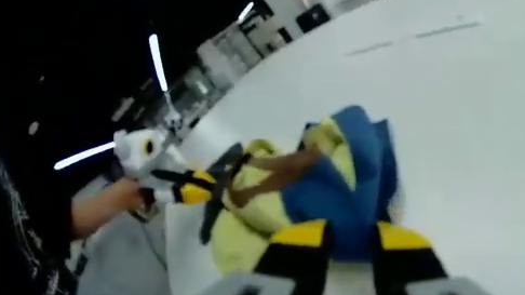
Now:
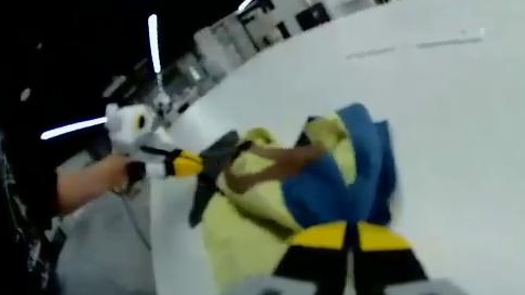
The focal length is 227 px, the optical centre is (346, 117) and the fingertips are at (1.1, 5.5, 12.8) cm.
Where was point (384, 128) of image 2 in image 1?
[383, 128]
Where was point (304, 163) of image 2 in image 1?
[302, 171]
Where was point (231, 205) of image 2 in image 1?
[238, 220]
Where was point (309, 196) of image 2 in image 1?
[310, 203]
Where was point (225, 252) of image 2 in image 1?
[233, 266]
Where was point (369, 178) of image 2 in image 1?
[370, 181]
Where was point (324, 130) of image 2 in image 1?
[320, 136]
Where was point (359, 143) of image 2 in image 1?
[356, 146]
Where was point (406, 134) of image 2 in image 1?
[406, 130]
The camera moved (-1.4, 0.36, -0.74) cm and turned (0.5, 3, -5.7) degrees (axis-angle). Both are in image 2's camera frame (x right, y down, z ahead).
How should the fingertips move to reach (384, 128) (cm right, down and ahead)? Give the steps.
Match in image 1: (383, 128)
Lens distortion: small
Corrected for the turn = (383, 128) rotated by (-0.5, -3, 5.7) degrees = (370, 133)
Disparity in x = 370 - 384 = -14 px
Pixels from centre = 370 - 346 = 24 px
Depth = (focal length * move right - pixels from centre * move ahead) / disparity = (227 * (-1.4) - 24 * (-0.74)) / (-14) = (-317.8 - (-17.76)) / (-14) = -300.04 / (-14) = 21.4 cm
Right of the camera = (x - centre x) * depth / focal length = (384 - 346) * 21.4 / 227 = 3.6 cm
Down from the camera = (y - centre y) * depth / focal length = (128 - 117) * 21.4 / 227 = 1.0 cm
From the fingertips = (right, down, depth) - fingertips = (3.6, 1.0, 21.4) - (1.1, 5.5, 12.8) = (2.5, -4.5, 8.6) cm
Between the fingers? no
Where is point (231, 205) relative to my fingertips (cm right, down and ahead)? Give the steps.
Match in image 1: (238, 220)
Lens distortion: too large to triangulate
Depth by eye: about 21.0 cm
Right of the camera: about -12.4 cm
Down from the camera: about 9.6 cm
From the fingertips = (right, down, depth) - fingertips = (-12.4, 9.6, 21.0) - (1.1, 5.5, 12.8) = (-13.5, 4.1, 8.2) cm
Between the fingers? no
